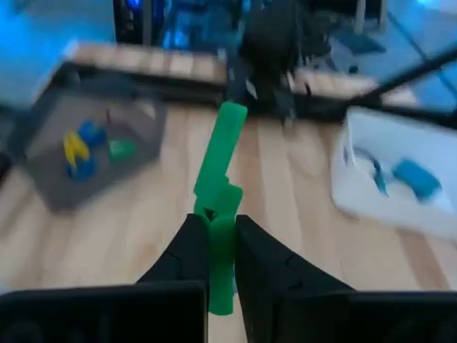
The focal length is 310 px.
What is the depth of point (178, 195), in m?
0.424
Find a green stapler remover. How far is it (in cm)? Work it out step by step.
Pixel: (218, 206)
Opposite edges: (194, 206), (238, 209)
Span in pixels = √((238 − 194)² + (209 − 206)²) = 44 px
True span ≈ 1.5 cm
Distance from the camera = focal length × true span / span in pixels = 310 × 1.5 / 44 = 10.6 cm
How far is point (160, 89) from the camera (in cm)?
57.0
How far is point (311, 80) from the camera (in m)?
0.669
